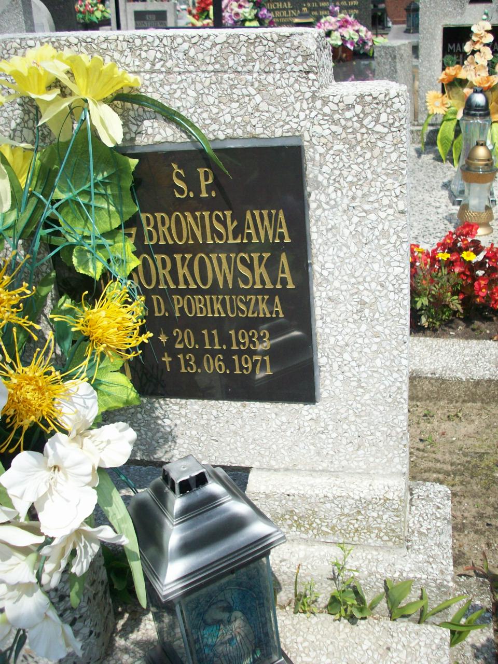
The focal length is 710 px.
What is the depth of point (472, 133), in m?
2.26
